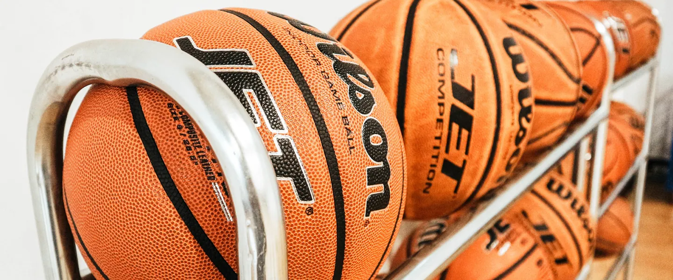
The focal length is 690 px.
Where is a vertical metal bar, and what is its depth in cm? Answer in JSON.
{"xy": [642, 168], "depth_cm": 162.9}
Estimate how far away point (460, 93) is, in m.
0.79
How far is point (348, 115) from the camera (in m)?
0.66
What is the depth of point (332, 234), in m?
0.65
